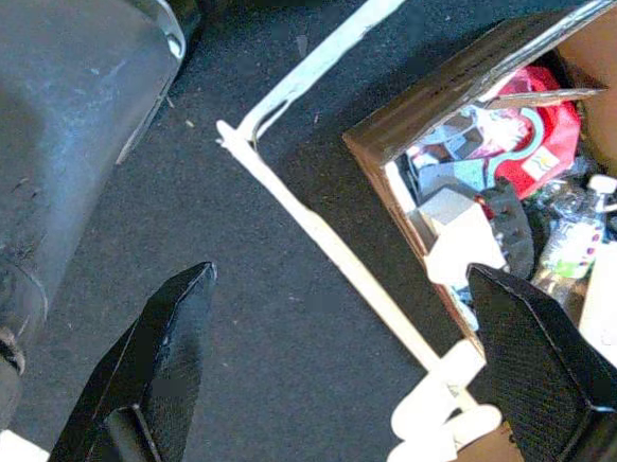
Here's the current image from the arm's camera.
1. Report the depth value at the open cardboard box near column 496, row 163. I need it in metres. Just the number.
0.537
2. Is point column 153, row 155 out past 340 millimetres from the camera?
Yep
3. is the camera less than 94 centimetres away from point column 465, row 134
Yep
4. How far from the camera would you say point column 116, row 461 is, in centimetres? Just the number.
6.6
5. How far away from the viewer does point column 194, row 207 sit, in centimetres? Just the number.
57.3
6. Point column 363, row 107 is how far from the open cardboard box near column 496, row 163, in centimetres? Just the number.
18.4
